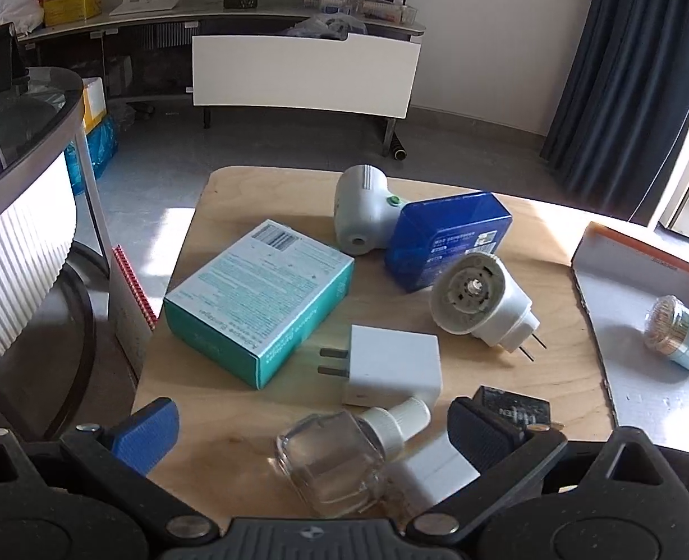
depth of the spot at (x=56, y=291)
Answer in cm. 72.4 cm
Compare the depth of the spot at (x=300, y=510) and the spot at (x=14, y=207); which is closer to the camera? the spot at (x=300, y=510)
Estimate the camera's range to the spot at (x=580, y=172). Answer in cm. 133.1 cm
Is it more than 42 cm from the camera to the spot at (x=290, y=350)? nope
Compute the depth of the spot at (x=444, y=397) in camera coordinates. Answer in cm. 23.8 cm
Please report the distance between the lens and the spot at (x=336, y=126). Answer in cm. 147.8 cm
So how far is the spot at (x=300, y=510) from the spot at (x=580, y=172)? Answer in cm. 154.8 cm
